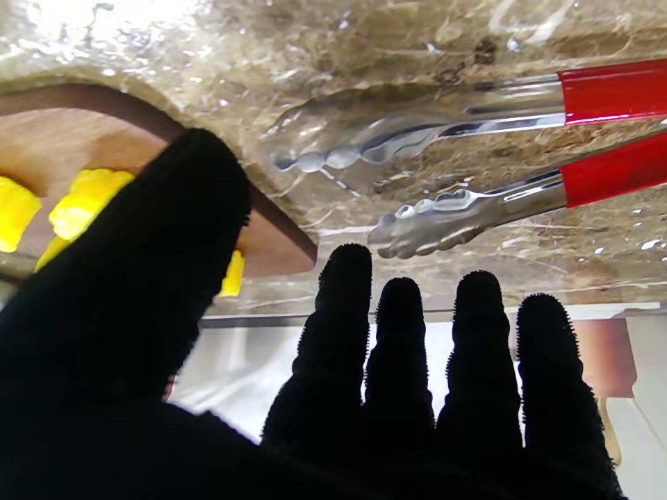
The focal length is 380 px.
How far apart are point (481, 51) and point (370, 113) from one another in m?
0.053

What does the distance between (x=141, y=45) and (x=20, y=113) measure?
73 mm

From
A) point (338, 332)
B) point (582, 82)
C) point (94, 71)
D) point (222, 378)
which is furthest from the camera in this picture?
point (222, 378)

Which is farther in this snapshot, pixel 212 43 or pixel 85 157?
pixel 85 157

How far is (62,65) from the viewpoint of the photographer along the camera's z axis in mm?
172

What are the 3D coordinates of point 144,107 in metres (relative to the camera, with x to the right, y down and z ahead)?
(-0.085, -0.065, 0.184)

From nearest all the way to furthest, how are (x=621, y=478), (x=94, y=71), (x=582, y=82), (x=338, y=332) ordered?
(x=338, y=332) < (x=582, y=82) < (x=94, y=71) < (x=621, y=478)

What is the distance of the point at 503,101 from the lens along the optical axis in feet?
0.490

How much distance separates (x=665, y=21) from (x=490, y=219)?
0.435ft

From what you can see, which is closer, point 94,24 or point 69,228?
point 94,24

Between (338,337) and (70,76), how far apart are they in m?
0.166

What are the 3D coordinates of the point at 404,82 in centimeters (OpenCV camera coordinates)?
(3.0, -7.0, 15.7)

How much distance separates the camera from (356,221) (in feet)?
0.930

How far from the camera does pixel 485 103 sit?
152 millimetres

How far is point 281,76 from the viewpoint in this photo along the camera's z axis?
0.162 metres

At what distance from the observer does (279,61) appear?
15.5 cm

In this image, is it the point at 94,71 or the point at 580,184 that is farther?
the point at 580,184

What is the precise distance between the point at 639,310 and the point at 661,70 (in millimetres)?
474

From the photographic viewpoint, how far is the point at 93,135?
0.628ft

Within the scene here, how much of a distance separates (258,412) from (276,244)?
470mm

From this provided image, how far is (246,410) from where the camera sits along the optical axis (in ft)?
2.245

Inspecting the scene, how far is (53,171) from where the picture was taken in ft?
0.741

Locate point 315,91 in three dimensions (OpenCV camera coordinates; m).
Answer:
(-0.007, -0.068, 0.166)
